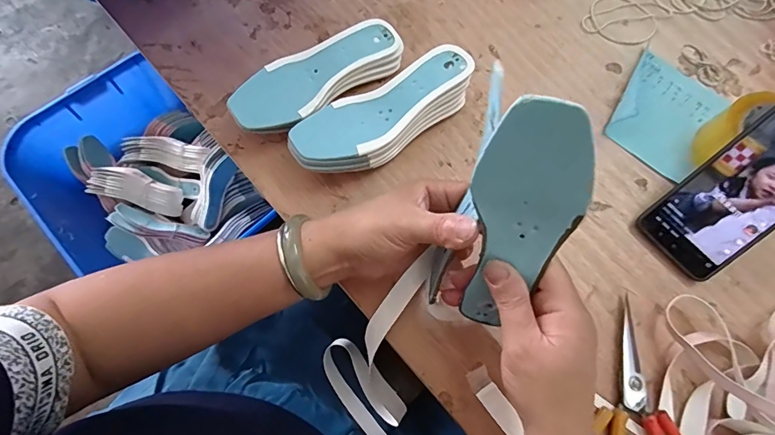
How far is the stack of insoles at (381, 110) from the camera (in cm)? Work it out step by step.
Endpoints: (296, 160), (475, 63)
True span ≈ 19.6 cm
Span in pixels = √((475 - 296)² + (160 - 63)²) = 204 px
Focal length ≈ 420 px
Distance from the camera = focal length · true span / span in pixels = 420 · 19.6 / 204 = 40.4 cm
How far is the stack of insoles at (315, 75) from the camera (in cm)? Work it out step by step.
Endpoints: (234, 120), (397, 33)
True span ≈ 18.7 cm
Span in pixels = √((397 - 234)² + (120 - 33)²) = 185 px
Distance from the camera = focal length · true span / span in pixels = 420 · 18.7 / 185 = 42.5 cm
